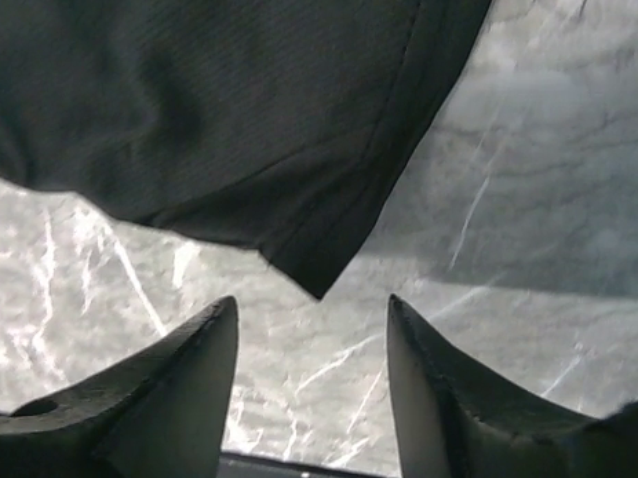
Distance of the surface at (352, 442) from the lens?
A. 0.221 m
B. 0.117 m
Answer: A
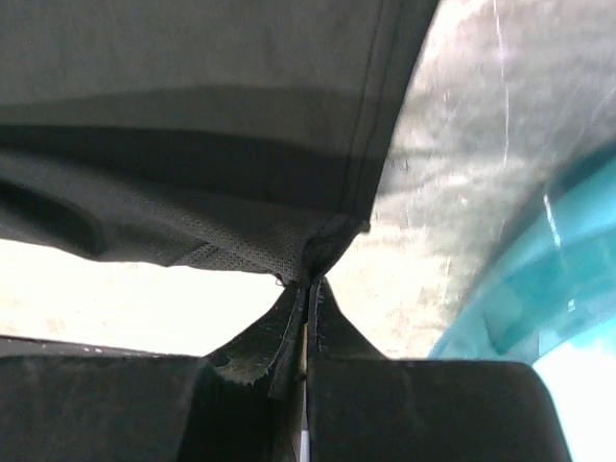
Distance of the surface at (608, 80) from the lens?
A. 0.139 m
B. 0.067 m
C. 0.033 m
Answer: A
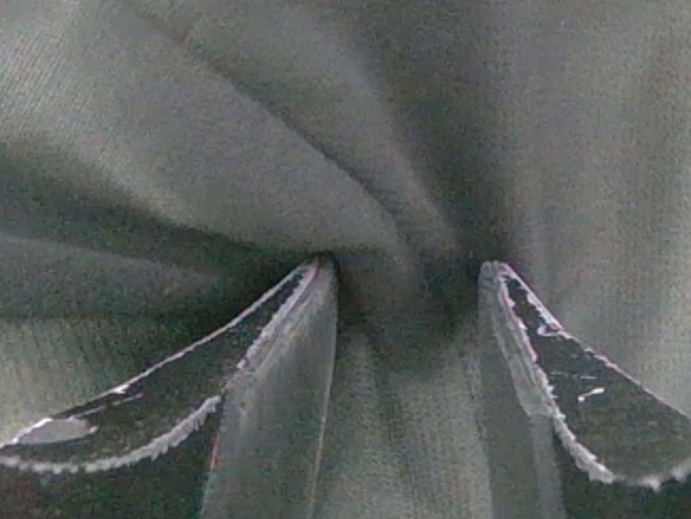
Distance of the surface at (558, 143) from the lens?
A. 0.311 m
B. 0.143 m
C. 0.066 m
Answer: B
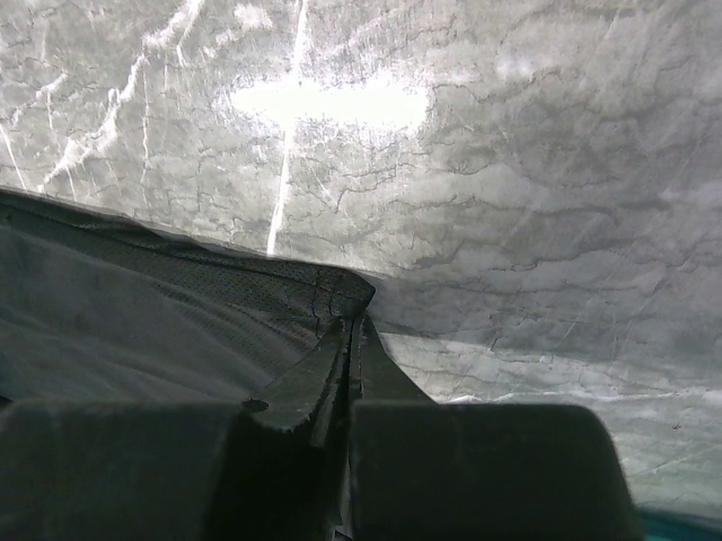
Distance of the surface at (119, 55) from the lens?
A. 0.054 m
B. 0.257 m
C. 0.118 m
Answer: C
